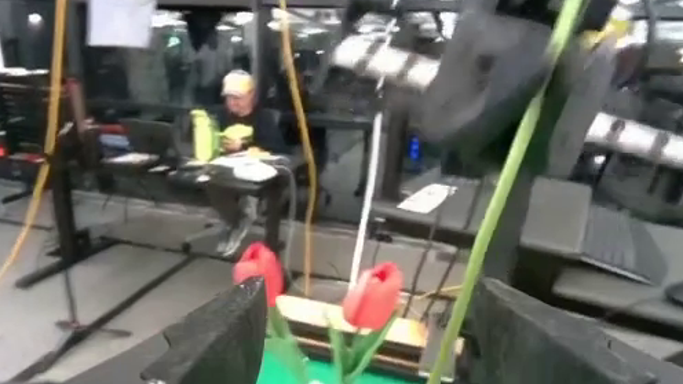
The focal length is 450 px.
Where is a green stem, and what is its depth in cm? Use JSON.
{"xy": [565, 22], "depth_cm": 21.5}
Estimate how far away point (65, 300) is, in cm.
231.5
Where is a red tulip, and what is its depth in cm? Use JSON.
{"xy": [372, 297], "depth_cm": 27.5}
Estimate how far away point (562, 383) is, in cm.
7.6
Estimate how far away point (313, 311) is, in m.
0.816
